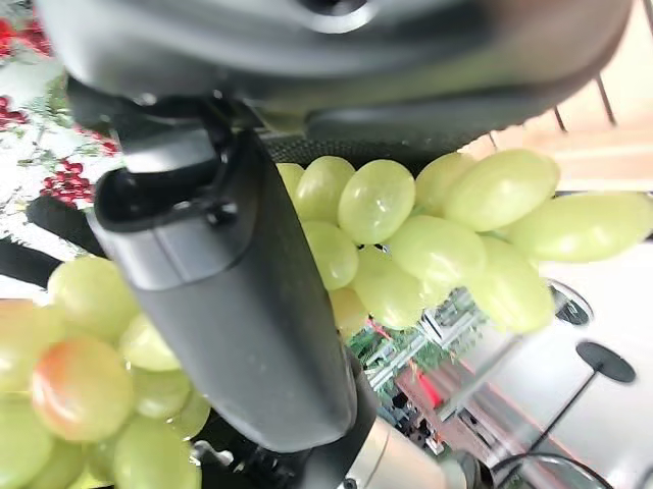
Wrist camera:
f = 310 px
Input: Estimate how far from the lens point (x=105, y=216) is. I need it in centimetres. Answer in a sentence.
Output: The range from the camera to point (x=105, y=216) is 5.1 centimetres.
Input: Find the depth of point (x=257, y=411). I need it in centimetres. Answer in a sentence.
Output: From the viewpoint of this photo, point (x=257, y=411) is 7.8 centimetres away.
Input: distance from camera to point (x=353, y=362) in centimetres? Answer in a sentence.
Output: From the look of it, point (x=353, y=362) is 15.4 centimetres from the camera.
Input: Are the camera and point (x=269, y=225) separated by more than 3 centimetres? Return a boolean.
Output: true
Input: Point (x=269, y=225) to point (x=353, y=362), how far in centimetres? Answer in a sentence.
Output: A string stretched from point (x=269, y=225) to point (x=353, y=362) would measure 11.3 centimetres.
Input: Judging by depth only, is point (x=263, y=410) nearer to the viewer than point (x=433, y=96)? Return a boolean.
Output: false
Input: What is the distance between the camera and point (x=332, y=400) in centimetres? Answer in a sentence.
Output: From the lens, point (x=332, y=400) is about 8.5 centimetres away.
